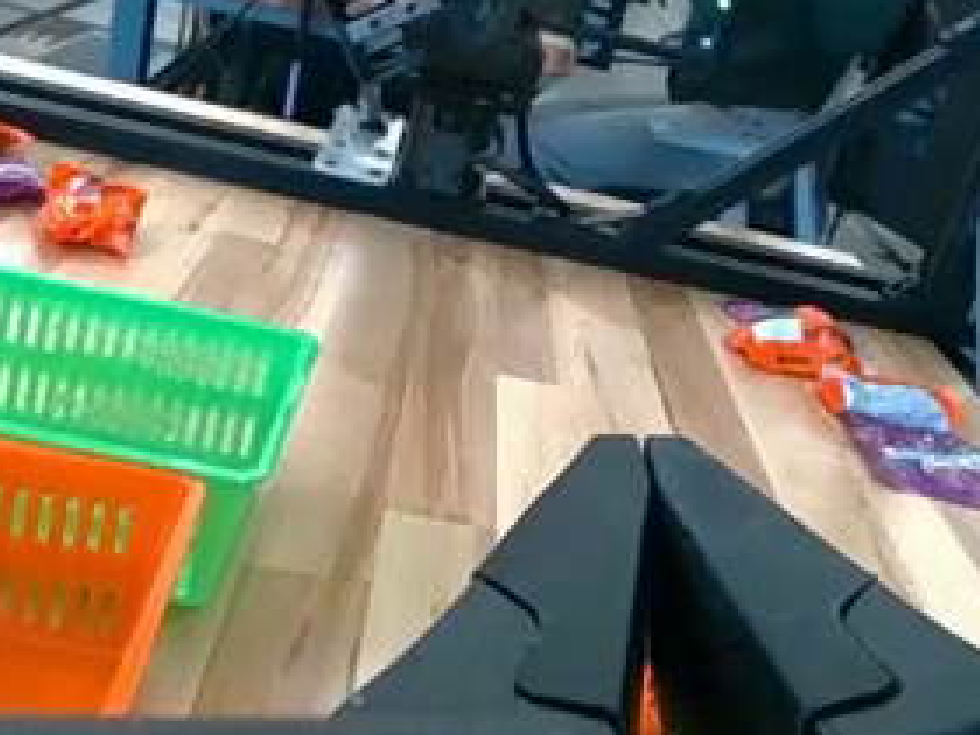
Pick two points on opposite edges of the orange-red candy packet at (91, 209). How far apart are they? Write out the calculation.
Real span ≈ 4.8 cm
Endpoints: (47, 199), (138, 221)
Apparent span = √((138 - 47)² + (221 - 199)²) = 94 px
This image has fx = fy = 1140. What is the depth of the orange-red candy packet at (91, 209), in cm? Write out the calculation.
Depth = focal length × real span / apparent span = 1140 × 4.8 / 94 = 58.2 cm
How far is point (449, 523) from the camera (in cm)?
43.8
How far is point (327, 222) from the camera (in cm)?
71.9
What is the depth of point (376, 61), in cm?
59.4
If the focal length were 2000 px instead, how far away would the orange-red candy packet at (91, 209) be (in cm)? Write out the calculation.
Depth = focal length × real span / apparent span = 2000 × 4.8 / 94 = 102.1 cm
